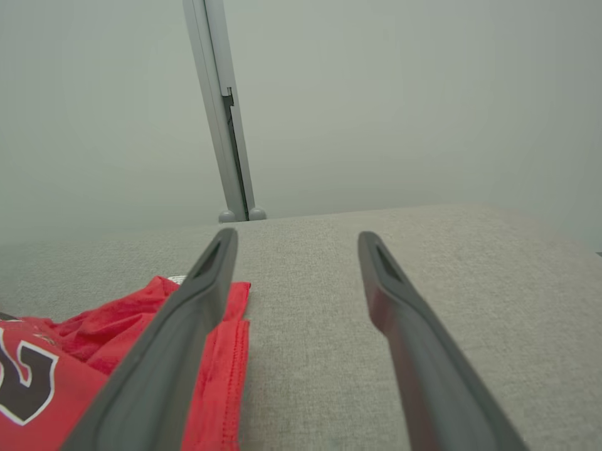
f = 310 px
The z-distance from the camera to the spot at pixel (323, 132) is 62 centimetres.
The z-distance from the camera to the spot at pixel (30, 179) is 66 centimetres.
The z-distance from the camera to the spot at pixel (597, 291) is 25 centimetres.
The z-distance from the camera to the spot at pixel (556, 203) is 69 centimetres.
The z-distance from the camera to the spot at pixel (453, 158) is 64 centimetres.
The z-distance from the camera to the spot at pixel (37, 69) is 55 centimetres.
